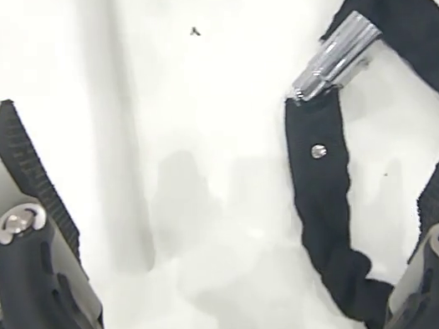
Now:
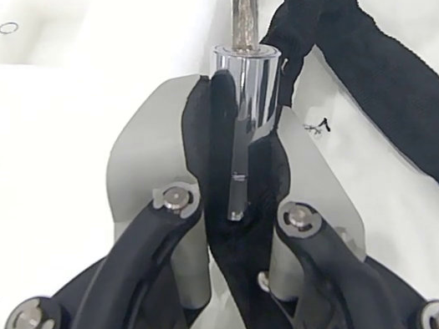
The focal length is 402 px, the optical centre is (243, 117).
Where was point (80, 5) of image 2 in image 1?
out of view
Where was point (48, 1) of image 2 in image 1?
out of view
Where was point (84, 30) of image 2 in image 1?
out of view
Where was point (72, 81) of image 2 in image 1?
out of view
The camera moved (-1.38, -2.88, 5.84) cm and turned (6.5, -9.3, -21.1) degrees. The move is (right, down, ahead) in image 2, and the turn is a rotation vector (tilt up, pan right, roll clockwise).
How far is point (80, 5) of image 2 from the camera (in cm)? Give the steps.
Match in image 1: out of view, so can't triangulate
Depth by eye: about 21.5 cm
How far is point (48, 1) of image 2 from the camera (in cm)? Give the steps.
Match in image 1: out of view, so can't triangulate
Depth by eye: about 22.1 cm
